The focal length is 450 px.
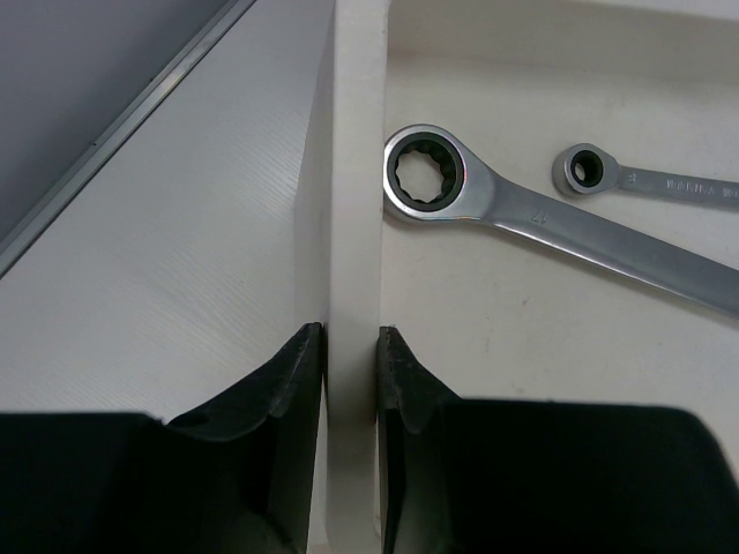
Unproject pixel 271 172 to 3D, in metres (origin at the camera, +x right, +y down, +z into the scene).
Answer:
(-0.079, -0.095, 0.383)

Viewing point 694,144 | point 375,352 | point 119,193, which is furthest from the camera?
point 119,193

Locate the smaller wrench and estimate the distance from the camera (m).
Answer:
(647, 179), 0.165 m

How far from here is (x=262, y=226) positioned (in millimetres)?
381

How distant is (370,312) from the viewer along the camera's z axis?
0.420 ft

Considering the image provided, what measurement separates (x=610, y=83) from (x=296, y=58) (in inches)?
11.67

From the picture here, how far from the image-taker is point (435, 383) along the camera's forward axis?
0.309ft

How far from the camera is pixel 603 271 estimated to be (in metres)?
0.17

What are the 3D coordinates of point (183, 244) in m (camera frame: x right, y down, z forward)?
(-0.149, -0.033, 0.369)

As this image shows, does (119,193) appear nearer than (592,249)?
No

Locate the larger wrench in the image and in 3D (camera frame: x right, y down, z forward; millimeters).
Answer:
(520, 214), at (52, -24, 152)

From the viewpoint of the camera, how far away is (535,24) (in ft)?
0.46

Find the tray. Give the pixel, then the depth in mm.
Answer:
(353, 173), 123 mm

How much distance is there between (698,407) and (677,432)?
182mm

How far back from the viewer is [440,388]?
0.09m

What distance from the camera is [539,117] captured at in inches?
6.32

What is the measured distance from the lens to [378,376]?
121 millimetres

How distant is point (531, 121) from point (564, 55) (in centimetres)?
2.4

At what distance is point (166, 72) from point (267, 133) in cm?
9.9

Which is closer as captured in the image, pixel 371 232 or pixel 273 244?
pixel 371 232
